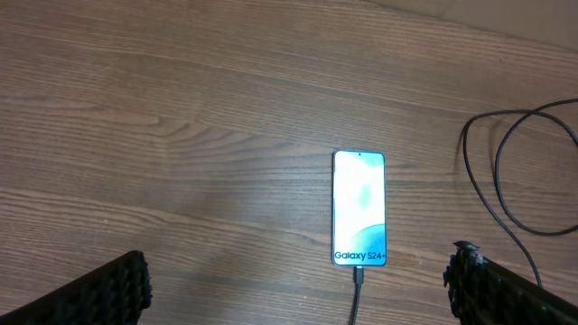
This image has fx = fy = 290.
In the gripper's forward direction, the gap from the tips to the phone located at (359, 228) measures 9.8 in.
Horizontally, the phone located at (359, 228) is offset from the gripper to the right.
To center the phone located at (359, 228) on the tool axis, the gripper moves 3.8 in right and 7.2 in down.
